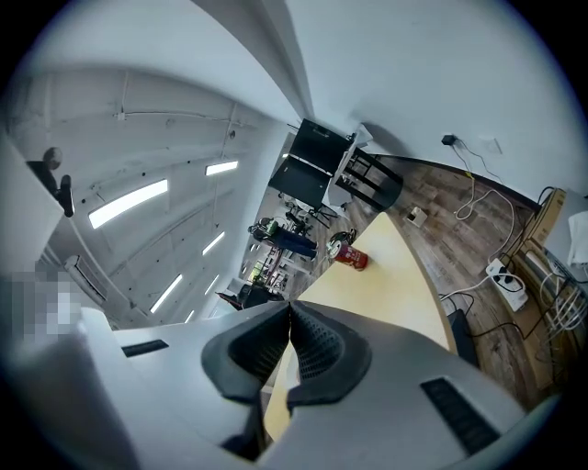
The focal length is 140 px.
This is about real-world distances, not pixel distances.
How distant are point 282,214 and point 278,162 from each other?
1840 mm

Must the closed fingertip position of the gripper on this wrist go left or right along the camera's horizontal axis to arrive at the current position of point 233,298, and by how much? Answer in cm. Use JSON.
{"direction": "left", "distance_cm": 130.5}

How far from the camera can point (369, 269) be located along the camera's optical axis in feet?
0.987

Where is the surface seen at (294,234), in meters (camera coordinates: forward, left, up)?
(3.013, -0.053, -0.065)

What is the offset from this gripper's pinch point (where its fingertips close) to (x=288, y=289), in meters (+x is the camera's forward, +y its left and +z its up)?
(3.747, 0.082, -1.641)

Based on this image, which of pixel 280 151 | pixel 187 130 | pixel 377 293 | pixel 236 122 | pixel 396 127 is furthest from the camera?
pixel 280 151

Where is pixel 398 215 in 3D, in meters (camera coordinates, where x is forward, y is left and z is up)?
(1.190, -1.068, 0.164)

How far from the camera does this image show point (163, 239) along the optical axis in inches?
110.01

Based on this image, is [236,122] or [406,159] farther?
[236,122]

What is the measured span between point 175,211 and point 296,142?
3.250m

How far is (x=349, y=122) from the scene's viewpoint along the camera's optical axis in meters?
1.321

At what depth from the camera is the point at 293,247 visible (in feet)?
9.589

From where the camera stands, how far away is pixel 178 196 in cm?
264.1

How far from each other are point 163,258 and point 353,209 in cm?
486.8

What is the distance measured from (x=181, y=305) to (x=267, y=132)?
22.437ft

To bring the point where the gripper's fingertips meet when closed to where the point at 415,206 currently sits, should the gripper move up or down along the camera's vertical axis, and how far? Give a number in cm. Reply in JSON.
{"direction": "up", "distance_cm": 28.3}

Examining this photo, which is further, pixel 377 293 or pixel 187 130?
pixel 187 130

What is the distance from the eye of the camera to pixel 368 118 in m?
0.945

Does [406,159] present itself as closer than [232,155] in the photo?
Yes

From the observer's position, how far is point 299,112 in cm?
155.4

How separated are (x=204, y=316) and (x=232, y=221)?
3853mm

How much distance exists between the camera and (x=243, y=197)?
486.3 centimetres

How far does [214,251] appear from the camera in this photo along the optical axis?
499.1 cm

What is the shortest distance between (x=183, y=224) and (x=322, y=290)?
14.299ft

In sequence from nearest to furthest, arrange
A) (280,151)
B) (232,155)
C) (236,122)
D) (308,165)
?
1. (308,165)
2. (236,122)
3. (232,155)
4. (280,151)

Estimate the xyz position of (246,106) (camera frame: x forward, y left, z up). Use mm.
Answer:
(2460, 1045, 2903)

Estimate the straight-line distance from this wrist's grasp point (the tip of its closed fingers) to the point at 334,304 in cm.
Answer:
33.6
